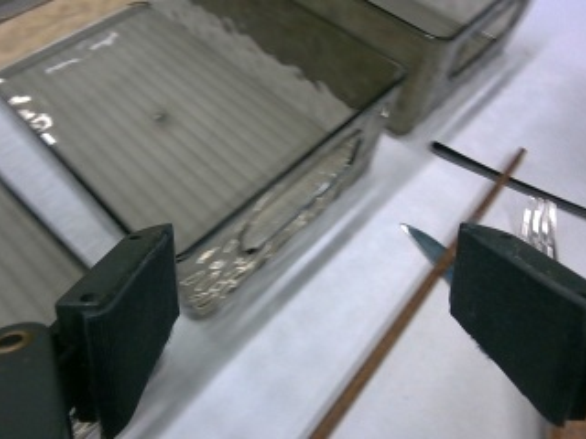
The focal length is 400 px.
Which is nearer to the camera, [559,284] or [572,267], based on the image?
[559,284]

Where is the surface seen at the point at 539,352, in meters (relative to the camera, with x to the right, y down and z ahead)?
(0.045, 0.024, 0.073)

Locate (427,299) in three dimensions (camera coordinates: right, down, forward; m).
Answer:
(0.073, 0.043, 0.216)

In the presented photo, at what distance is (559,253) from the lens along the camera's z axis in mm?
234

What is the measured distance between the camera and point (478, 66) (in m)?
0.30

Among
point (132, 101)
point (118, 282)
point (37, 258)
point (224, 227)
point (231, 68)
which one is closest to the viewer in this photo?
point (118, 282)

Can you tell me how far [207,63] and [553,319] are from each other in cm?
29.3

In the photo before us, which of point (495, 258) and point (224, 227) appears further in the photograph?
point (224, 227)

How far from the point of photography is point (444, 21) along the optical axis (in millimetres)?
343

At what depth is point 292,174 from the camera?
0.536 ft

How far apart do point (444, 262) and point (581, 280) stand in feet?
0.52

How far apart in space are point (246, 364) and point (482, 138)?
0.22 meters

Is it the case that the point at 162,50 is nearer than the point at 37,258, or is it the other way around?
the point at 37,258

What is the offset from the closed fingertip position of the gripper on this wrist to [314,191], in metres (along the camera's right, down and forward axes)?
(0.003, -0.021, 0.091)

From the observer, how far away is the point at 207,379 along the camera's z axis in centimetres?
18.9

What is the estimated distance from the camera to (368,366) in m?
0.20

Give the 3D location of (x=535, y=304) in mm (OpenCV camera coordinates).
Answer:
(44, 16, 73)

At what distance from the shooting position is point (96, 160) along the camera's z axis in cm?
25.1

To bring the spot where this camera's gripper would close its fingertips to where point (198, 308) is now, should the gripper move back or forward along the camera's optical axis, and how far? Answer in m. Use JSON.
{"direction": "forward", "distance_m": 0.075}

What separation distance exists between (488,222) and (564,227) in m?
0.05

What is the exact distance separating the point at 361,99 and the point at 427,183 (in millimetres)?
72

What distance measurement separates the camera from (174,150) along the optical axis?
25.8 centimetres

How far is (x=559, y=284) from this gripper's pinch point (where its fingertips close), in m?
0.06

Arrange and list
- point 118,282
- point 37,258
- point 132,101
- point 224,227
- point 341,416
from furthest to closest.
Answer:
point 132,101 > point 37,258 > point 341,416 > point 224,227 > point 118,282

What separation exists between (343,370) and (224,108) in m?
0.19

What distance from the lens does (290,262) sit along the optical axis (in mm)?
223

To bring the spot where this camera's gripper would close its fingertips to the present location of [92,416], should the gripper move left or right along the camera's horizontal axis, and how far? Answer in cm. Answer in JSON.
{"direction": "left", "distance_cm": 4.2}
